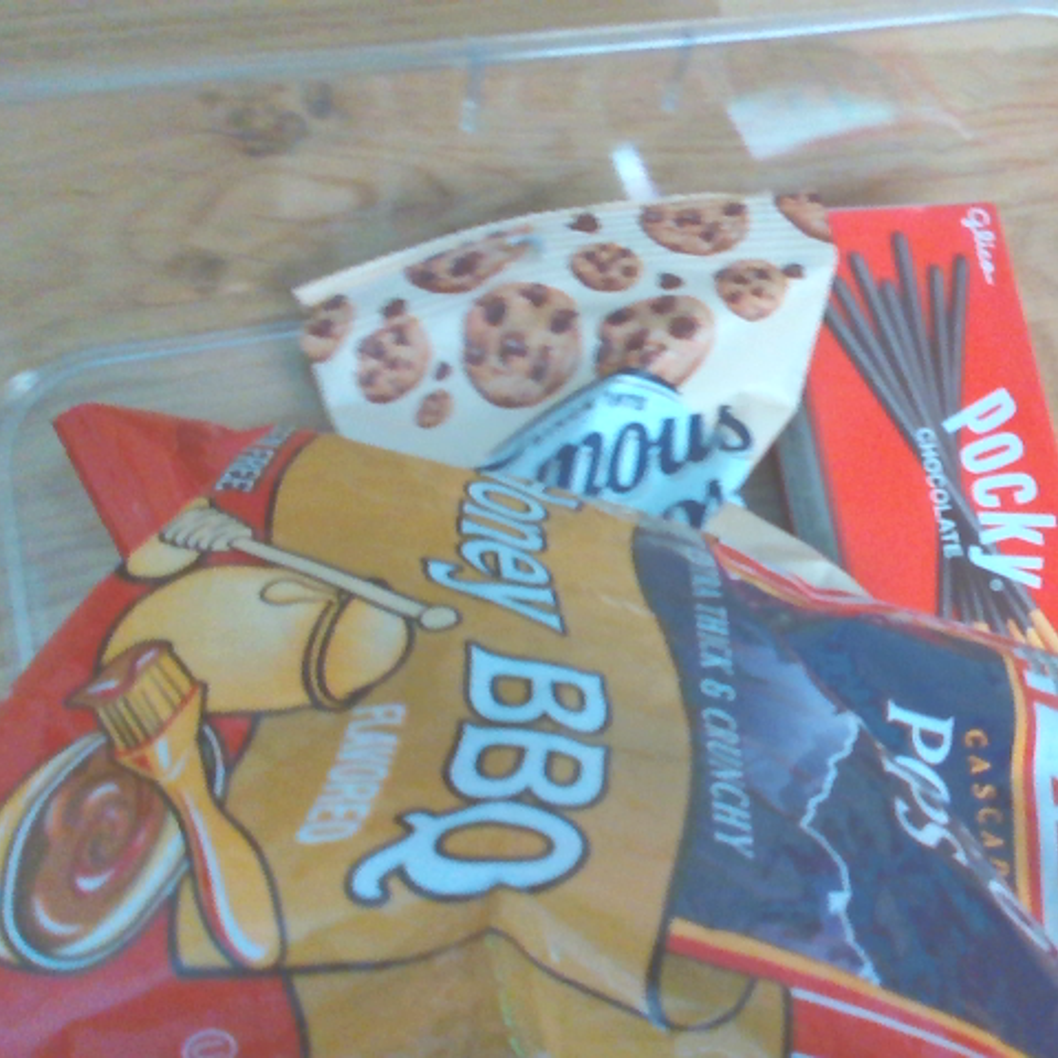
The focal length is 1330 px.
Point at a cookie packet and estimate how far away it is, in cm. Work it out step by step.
Position in the image: (532, 309)
Edges: (323, 395), (810, 348)
Apparent size = √((810 − 323)² + (395 − 348)²) = 489 px
Actual size ≈ 11.1 cm
Distance from the camera = focal length × actual size ÷ apparent size = 1330 × 11.1 ÷ 489 = 30.2 cm
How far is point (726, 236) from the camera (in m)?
0.319
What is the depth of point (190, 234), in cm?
32.1
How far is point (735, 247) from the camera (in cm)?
31.8
